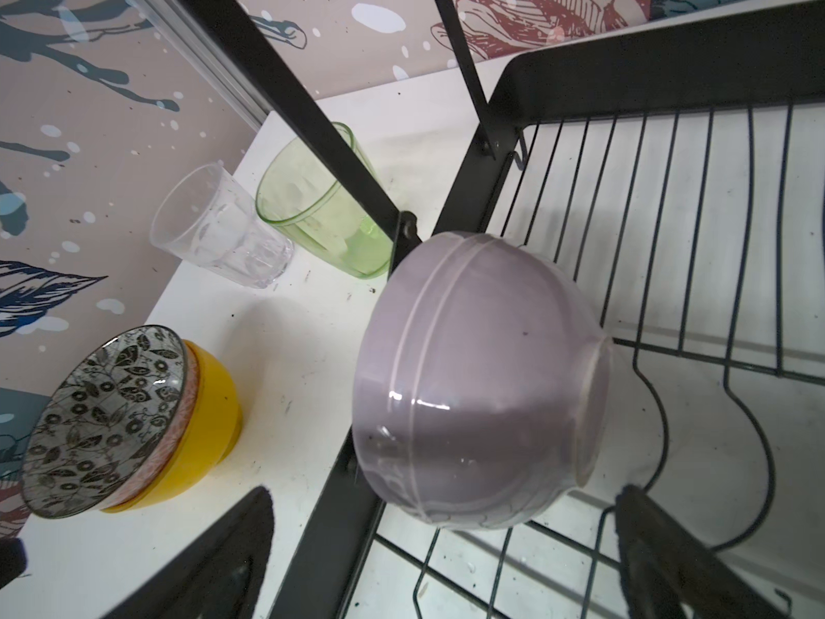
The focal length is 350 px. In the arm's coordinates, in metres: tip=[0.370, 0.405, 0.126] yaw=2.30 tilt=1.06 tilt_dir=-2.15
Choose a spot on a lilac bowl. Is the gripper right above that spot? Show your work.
Lilac bowl: at (485, 355)
Where the gripper would land: (450, 503)
Offset right in the picture ≈ 0.018 m
Offset up in the picture ≈ 0.035 m
Picture right, in the arm's axes = (cos(yaw), sin(yaw)) = (cos(2.30), sin(2.30)) = (-0.666, 0.746)
Picture up, in the arm's axes = (-sin(yaw), cos(yaw)) = (-0.746, -0.666)
Move = offset right × picture right + offset up × picture up = 0.018 × (-0.666, 0.746) + 0.035 × (-0.746, -0.666) = (-0.038, -0.010) m
Goal = tip + move = (0.370, 0.405) + (-0.038, -0.010) = (0.332, 0.395) m
Length of the move = √((-0.038)² + (-0.010)²) = 0.039 m
Lined up (within 0.02 m)? 0.039 ≥ 0.02, so no
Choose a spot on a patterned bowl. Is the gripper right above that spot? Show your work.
Patterned bowl: at (111, 411)
Where the gripper would land: (450, 503)
Offset right in the picture ≈ -0.299 m
Offset up in the picture ≈ 0.067 m
Picture right, in the arm's axes = (cos(yaw), sin(yaw)) = (cos(2.30), sin(2.30)) = (-0.666, 0.746)
Picture up, in the arm's axes = (-sin(yaw), cos(yaw)) = (-0.746, -0.666)
Move = offset right × picture right + offset up × picture up = -0.299 × (-0.666, 0.746) + 0.067 × (-0.746, -0.666) = (0.149, -0.268) m
Goal = tip + move = (0.370, 0.405) + (0.149, -0.268) = (0.519, 0.137) m
Length of the move = √(0.149² + (-0.268)²) = 0.307 m
Lined up (within 0.02 m)? 0.307 ≥ 0.02, so no
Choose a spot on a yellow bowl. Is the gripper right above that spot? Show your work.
Yellow bowl: at (211, 435)
Where the gripper would land: (450, 503)
Offset right in the picture ≈ -0.206 m
Offset up in the picture ≈ 0.047 m
Picture right, in the arm's axes = (cos(yaw), sin(yaw)) = (cos(2.30), sin(2.30)) = (-0.666, 0.746)
Picture up, in the arm's axes = (-sin(yaw), cos(yaw)) = (-0.746, -0.666)
Move = offset right × picture right + offset up × picture up = -0.206 × (-0.666, 0.746) + 0.047 × (-0.746, -0.666) = (0.102, -0.185) m
Goal = tip + move = (0.370, 0.405) + (0.102, -0.185) = (0.472, 0.220) m
Length of the move = √(0.102² + (-0.185)²) = 0.211 m
Lined up (within 0.02 m)? 0.211 ≥ 0.02, so no
